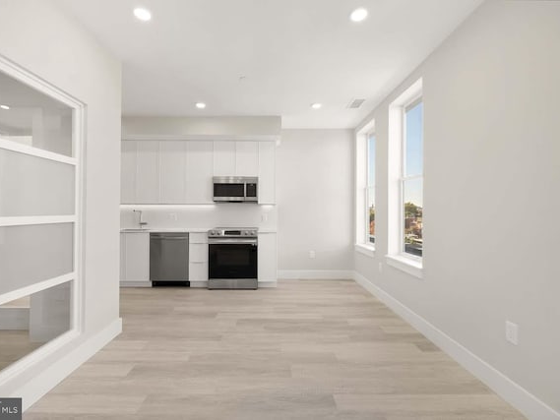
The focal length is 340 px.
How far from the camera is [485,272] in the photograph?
2.38 meters

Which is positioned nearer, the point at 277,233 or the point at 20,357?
the point at 20,357

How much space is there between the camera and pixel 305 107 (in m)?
4.73

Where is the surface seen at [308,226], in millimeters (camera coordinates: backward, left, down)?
(-5981, -496, 294)

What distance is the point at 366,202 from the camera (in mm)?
5784

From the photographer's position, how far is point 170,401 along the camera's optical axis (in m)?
2.04

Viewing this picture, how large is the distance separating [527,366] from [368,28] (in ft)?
8.29

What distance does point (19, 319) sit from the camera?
1973mm

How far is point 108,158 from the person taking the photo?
9.71ft

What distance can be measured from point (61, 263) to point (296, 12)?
2.49m

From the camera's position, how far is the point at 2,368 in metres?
1.83

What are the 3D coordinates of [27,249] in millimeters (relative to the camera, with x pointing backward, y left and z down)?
(-2055, 1571, 245)

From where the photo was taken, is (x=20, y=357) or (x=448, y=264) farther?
(x=448, y=264)

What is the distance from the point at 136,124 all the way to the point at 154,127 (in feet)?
0.92

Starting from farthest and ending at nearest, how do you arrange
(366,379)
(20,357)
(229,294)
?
(229,294), (366,379), (20,357)

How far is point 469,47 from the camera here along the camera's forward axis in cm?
256

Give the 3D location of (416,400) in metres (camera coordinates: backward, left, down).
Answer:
(-2.10, -0.83, 1.17)

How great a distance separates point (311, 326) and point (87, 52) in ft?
10.4

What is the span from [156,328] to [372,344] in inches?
81.4

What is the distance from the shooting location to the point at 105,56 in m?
2.93

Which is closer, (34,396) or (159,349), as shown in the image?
(34,396)

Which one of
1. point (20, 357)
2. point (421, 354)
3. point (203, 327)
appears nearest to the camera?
point (20, 357)

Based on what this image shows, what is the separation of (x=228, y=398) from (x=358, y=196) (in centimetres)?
436
